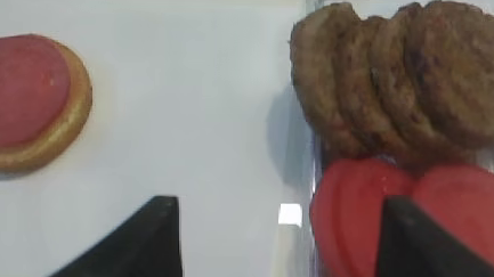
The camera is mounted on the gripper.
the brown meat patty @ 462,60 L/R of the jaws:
Right
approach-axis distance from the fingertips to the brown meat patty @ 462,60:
19.4cm
